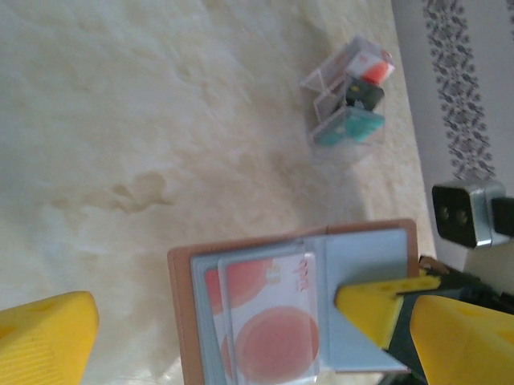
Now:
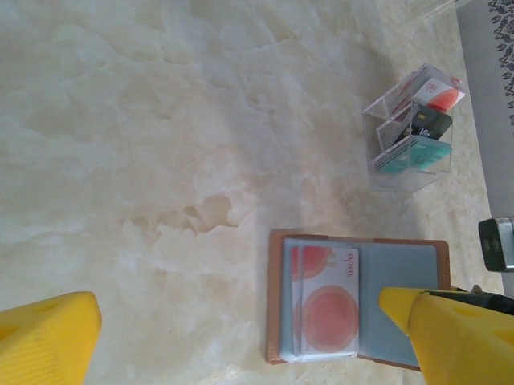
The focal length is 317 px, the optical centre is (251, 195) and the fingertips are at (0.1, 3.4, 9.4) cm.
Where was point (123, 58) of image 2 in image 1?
[27, 23]
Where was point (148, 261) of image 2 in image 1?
[74, 246]
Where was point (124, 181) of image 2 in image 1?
[37, 160]
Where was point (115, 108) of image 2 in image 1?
[21, 79]
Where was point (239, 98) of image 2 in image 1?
[168, 70]
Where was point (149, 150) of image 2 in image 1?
[67, 125]
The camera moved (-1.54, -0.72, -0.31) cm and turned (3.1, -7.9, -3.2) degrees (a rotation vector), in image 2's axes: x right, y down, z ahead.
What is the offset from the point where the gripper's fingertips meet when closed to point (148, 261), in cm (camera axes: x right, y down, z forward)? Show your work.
Same point in image 1: (74, 246)
Lens distortion: small
Corrected for the turn = (74, 246) rotated by (-3.1, 7.9, 3.2) degrees = (123, 252)
Parallax in x = 123 − 148 = -25 px
Pixels from centre = 123 − 251 = -128 px
Depth = (focal length × move right − pixels from centre × move ahead) ÷ parallax = (317 × (-1.54) − (-128) × (-0.31)) ÷ (-25) = (-488.18 − 39.68) ÷ (-25) = -527.86 ÷ (-25) = 21.1 cm
Right of the camera = (x − centre x) × depth ÷ focal length = (148 − 251) × 21.1 ÷ 317 = -6.9 cm
Down from the camera = (y − centre y) × depth ÷ focal length = (261 − 195) × 21.1 ÷ 317 = 4.4 cm
From the fingertips = (right, down, depth) − fingertips = (-6.9, 4.4, 21.1) − (0.1, 3.4, 9.4) = (-7.0, 1.0, 11.7) cm
Between the fingers? no
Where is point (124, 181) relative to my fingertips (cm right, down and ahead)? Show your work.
Same point in image 1: (37, 160)
Lens distortion: small
Corrected for the turn = (37, 160) rotated by (-3.1, 7.9, 3.2) degrees = (98, 170)
Parallax in x = 98 − 124 = -26 px
Pixels from centre = 98 − 251 = -153 px
Depth = (focal length × move right − pixels from centre × move ahead) ÷ parallax = (317 × (-1.54) − (-153) × (-0.31)) ÷ (-26) = (-488.18 − 47.43) ÷ (-26) = -535.61 ÷ (-26) = 20.6 cm
Right of the camera = (x − centre x) × depth ÷ focal length = (124 − 251) × 20.6 ÷ 317 = -8.3 cm
Down from the camera = (y − centre y) × depth ÷ focal length = (181 − 195) × 20.6 ÷ 317 = -0.9 cm
From the fingertips = (right, down, depth) − fingertips = (-8.3, -0.9, 20.6) − (0.1, 3.4, 9.4) = (-8.4, -4.3, 11.2) cm
Between the fingers? no
